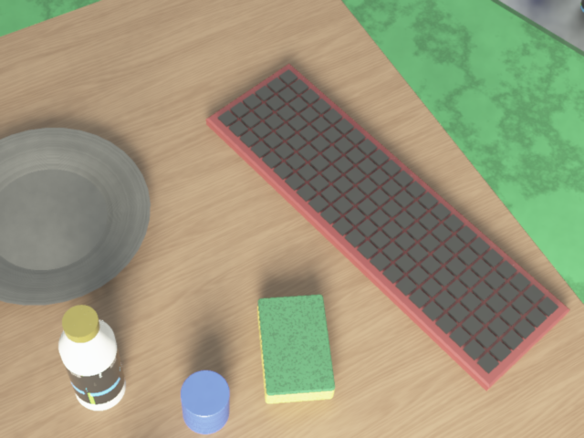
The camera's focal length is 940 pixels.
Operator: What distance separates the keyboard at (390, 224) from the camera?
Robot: roughly 39.9 inches
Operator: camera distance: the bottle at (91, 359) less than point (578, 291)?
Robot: yes
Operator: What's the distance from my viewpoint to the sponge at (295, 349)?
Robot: roughly 36.3 inches
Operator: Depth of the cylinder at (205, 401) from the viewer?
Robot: roughly 34.0 inches
